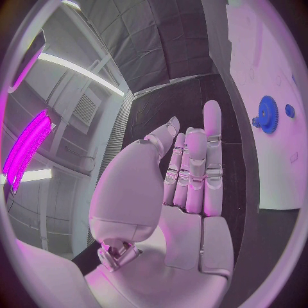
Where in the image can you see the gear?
(267, 115)

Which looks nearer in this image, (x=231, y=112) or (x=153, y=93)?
(x=231, y=112)

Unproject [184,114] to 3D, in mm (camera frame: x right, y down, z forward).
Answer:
(260, -294, 745)

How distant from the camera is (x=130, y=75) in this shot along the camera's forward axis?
101.6 centimetres

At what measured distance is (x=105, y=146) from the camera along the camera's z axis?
45.93 inches

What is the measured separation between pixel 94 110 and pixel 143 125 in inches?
45.18

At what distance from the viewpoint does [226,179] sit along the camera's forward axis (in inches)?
18.33

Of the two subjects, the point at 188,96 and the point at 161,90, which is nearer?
the point at 188,96

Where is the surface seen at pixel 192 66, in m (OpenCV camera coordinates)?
(0.422, -0.819, 0.756)

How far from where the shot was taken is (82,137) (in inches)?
45.66

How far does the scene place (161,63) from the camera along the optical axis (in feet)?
2.651

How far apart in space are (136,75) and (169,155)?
1012mm

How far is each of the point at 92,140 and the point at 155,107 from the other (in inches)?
47.02

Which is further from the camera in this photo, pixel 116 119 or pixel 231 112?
pixel 116 119

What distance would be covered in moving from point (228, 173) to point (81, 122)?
1.910 m

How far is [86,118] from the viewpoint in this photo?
3.820ft

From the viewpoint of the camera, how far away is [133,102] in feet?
4.051

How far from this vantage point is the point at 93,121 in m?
1.313
